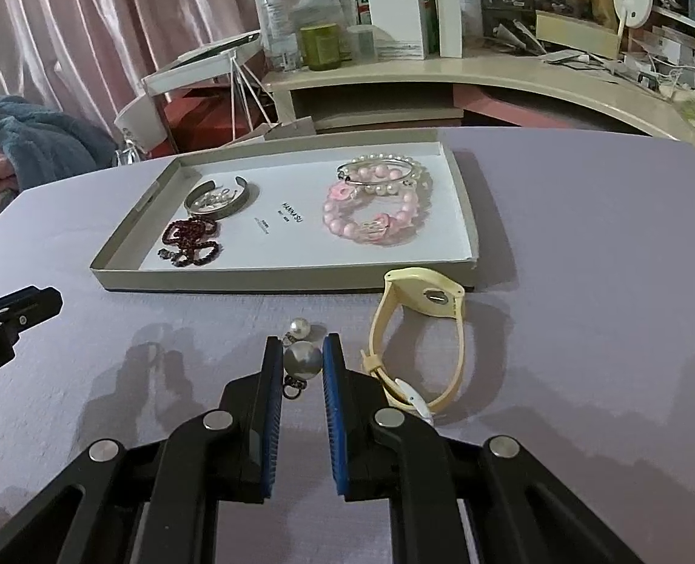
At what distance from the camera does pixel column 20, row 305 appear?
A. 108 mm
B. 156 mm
B. 156 mm
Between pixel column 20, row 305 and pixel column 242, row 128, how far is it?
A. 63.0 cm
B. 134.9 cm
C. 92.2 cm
A. 63.0 cm
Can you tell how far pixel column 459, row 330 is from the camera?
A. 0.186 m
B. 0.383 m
A. 0.186 m
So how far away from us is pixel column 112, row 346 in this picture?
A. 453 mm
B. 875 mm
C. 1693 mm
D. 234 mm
D. 234 mm
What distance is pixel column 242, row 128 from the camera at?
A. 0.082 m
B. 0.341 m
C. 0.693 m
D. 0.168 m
C. 0.693 m
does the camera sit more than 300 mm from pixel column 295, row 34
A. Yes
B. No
A. Yes
